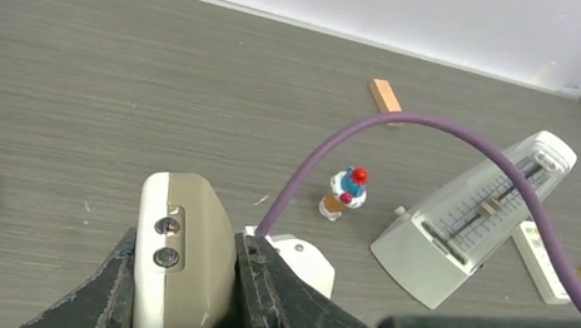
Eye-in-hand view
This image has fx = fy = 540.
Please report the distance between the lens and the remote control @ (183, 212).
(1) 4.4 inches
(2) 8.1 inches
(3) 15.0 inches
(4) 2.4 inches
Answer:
(1)
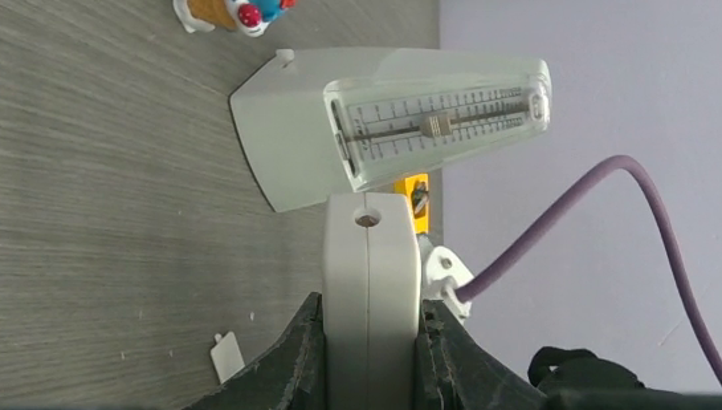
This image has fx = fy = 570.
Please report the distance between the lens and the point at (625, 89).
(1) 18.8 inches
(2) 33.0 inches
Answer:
(2)
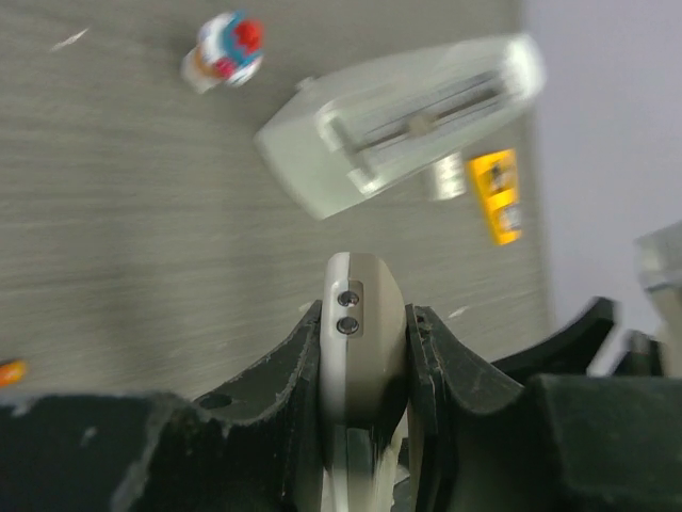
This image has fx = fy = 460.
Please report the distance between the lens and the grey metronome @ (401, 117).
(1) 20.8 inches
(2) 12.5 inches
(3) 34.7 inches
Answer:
(2)
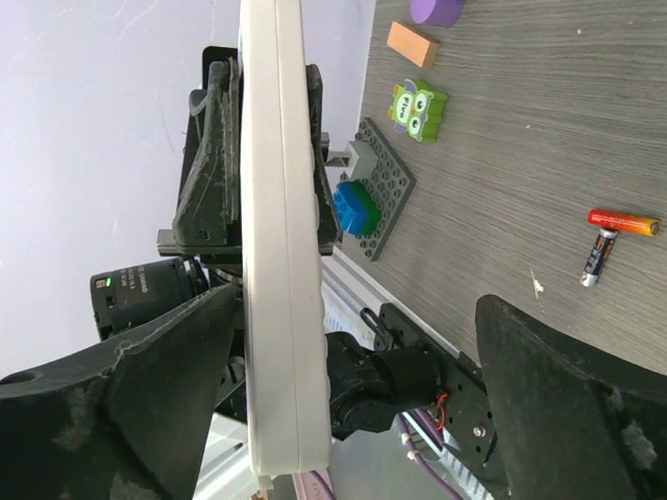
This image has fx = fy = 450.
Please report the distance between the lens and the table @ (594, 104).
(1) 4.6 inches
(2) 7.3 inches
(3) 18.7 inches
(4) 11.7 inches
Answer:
(4)
